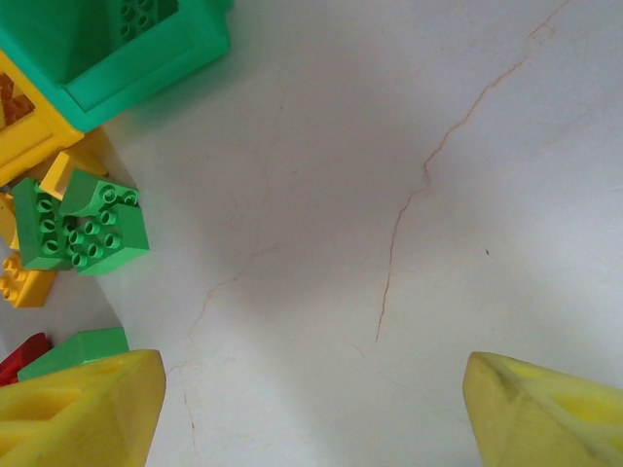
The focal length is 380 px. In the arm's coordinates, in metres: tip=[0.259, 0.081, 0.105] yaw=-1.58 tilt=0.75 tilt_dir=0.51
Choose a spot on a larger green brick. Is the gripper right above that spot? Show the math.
Larger green brick: at (90, 194)
Going straight down, the gripper lands at: (397, 336)
Offset right in the image ~ -0.182 m
Offset up in the image ~ 0.080 m
Image right, in the arm's axes = (cos(yaw), sin(yaw)) = (cos(-1.58), sin(-1.58)) = (-0.009, -1.000)
Image up, in the arm's axes = (-sin(yaw), cos(yaw)) = (1.000, -0.009)
Move = offset right * image right + offset up * image up = -0.182 * (-0.009, -1.000) + 0.080 * (1.000, -0.009) = (0.082, 0.181) m
New position = tip + move = (0.259, 0.081) + (0.082, 0.181) = (0.341, 0.262) m
Distance to move = sqrt(0.082**2 + 0.181**2) = 0.199 m
Lined up (within 0.02 m)? 0.199 >= 0.02, so no
